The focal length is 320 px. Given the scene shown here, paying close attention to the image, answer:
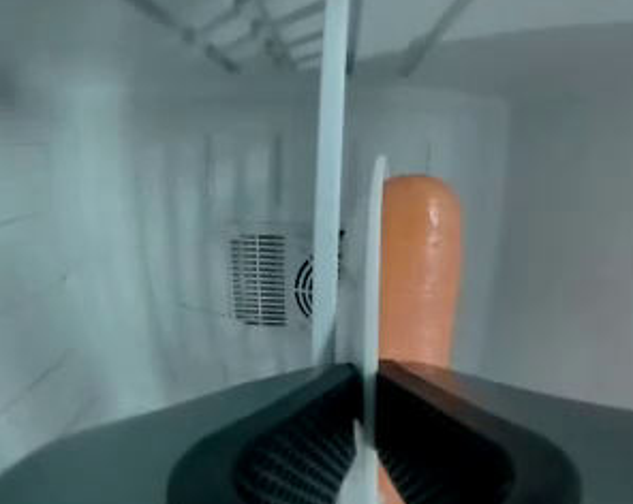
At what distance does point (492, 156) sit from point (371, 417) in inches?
8.85

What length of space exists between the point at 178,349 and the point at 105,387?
94 mm

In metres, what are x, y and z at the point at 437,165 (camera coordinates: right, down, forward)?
(0.097, -0.069, 0.240)

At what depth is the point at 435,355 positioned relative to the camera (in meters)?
0.125

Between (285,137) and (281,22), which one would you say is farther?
(285,137)

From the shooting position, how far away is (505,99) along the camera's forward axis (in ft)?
0.691

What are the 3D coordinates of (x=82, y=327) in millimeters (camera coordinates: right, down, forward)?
(-227, 78, 285)

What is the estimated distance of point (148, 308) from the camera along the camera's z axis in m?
0.310

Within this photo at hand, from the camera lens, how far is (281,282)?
0.284 metres

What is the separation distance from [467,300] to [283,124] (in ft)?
0.730

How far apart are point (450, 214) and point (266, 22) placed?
119 millimetres

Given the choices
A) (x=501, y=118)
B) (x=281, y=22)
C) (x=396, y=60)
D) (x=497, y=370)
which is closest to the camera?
(x=281, y=22)

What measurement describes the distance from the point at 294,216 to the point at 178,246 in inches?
4.38

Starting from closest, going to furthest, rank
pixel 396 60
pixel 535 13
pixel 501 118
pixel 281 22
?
pixel 535 13 < pixel 281 22 < pixel 396 60 < pixel 501 118

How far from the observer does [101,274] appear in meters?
0.293

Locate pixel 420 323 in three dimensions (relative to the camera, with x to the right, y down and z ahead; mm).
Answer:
(40, 29, 120)

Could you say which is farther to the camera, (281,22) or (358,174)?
(358,174)

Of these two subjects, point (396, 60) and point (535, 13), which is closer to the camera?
point (535, 13)

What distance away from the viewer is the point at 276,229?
268 mm

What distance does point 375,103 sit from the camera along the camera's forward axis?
0.740ft

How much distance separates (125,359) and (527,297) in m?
0.387

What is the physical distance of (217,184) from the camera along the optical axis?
0.860 feet

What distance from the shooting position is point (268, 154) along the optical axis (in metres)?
0.248
